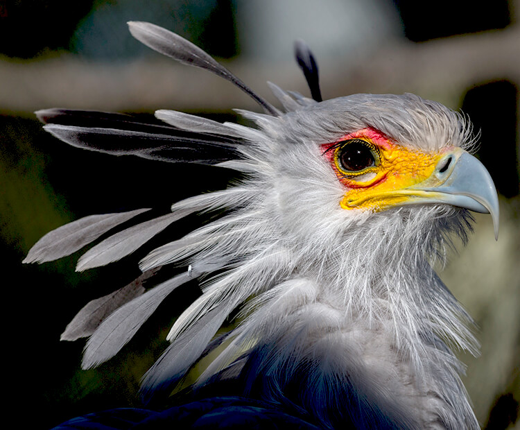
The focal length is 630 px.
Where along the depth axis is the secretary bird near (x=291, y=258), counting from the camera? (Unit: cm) Roughly 42.1 cm.
